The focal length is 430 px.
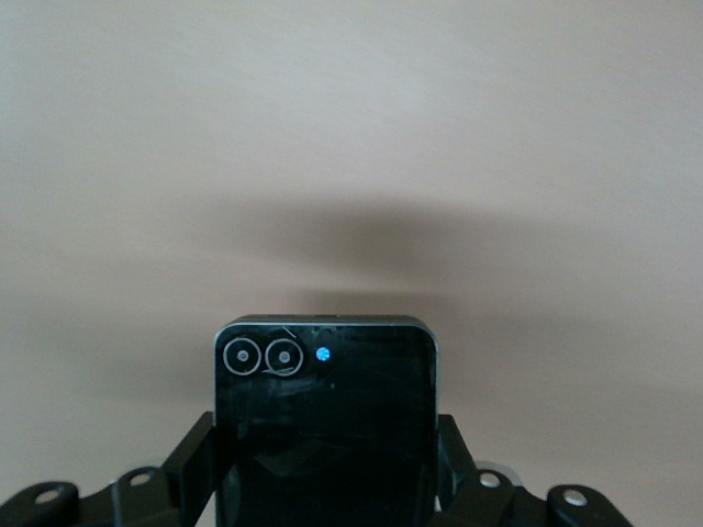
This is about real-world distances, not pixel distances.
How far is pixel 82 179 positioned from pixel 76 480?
19.4cm

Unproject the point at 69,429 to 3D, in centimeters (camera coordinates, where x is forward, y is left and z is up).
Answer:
(26.1, 17.7, -10.0)

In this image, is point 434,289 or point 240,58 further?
point 434,289

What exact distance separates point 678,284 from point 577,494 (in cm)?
17.6

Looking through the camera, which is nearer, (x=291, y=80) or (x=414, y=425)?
(x=414, y=425)

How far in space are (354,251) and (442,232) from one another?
0.153 ft

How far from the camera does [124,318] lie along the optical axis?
0.24 meters

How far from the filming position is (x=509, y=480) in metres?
0.11

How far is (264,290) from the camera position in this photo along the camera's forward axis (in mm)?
232

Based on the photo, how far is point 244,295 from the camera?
23.4cm

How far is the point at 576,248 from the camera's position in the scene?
22.0 centimetres

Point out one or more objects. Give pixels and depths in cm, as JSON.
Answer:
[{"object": "small black phone", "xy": [324, 417], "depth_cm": 13.2}]

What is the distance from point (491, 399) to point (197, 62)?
0.24 metres

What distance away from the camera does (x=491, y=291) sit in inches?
8.98

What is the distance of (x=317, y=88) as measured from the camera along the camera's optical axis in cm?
20.4

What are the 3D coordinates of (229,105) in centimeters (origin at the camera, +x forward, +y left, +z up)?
(20.7, 6.2, 7.9)

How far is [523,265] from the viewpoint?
22.3 cm
